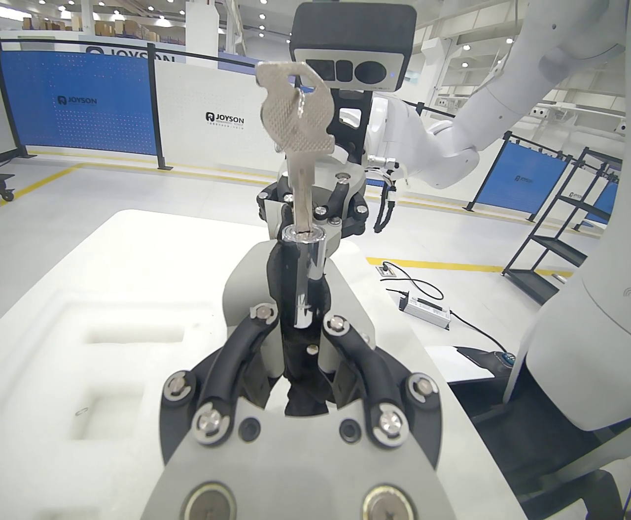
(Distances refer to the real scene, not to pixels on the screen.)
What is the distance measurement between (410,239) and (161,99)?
294.6 cm

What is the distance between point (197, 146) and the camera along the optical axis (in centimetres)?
269.7

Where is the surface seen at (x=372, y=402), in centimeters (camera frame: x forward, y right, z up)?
(6.2, 1.9, -3.7)

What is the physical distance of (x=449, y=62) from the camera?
3986 millimetres

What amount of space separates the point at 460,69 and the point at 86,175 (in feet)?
19.459

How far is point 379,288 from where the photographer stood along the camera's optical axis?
1.669ft

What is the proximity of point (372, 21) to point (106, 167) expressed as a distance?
130.87 inches

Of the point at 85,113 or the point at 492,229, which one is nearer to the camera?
the point at 85,113

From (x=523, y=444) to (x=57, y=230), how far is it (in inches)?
93.12

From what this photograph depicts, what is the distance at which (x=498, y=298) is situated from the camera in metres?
1.713

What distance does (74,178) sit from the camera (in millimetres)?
2091

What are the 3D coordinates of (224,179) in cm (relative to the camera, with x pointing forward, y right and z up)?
(277.2, -91.4, 100.9)

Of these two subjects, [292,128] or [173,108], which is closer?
[292,128]

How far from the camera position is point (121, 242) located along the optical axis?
0.437 metres

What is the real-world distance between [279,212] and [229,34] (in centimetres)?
481.9

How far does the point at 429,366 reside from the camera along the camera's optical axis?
1.167 ft

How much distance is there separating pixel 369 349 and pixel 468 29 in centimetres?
569.9

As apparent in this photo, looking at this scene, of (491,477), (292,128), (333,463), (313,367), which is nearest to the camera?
(333,463)

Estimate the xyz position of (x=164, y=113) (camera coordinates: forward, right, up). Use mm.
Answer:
(2443, -1478, 1623)

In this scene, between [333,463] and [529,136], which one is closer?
[333,463]

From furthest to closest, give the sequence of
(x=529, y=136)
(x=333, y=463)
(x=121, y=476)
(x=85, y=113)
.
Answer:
1. (x=529, y=136)
2. (x=85, y=113)
3. (x=121, y=476)
4. (x=333, y=463)

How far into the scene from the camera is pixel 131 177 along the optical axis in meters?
2.365

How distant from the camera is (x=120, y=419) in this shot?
0.200 meters
